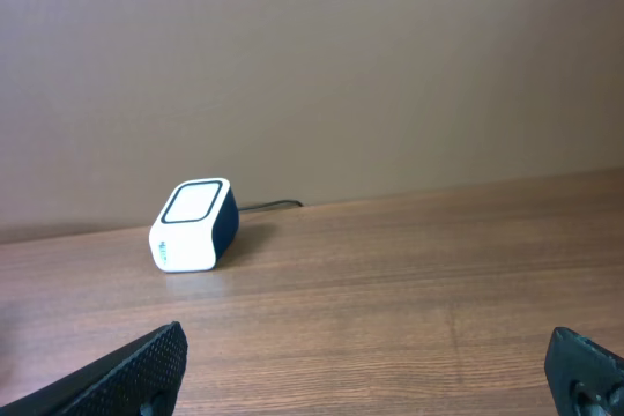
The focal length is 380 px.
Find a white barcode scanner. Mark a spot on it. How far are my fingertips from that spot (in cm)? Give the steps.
Where the fingertips would meet: at (365, 344), depth ≈ 9.5 cm
White barcode scanner: at (197, 224), depth ≈ 48.2 cm
Ahead = object depth - fingertip depth = 48.2 - 9.5 = 38.7 cm
Right of the fingertips ≈ -21.8 cm
Down from the fingertips ≈ -1.1 cm
Total distance = √(ahead² + right² + down²) = √(38.7² + (-21.8)² + (-1.1)²) = 44.4 cm
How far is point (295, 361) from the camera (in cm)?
33.3
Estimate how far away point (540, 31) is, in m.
0.53
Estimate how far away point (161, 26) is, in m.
0.53
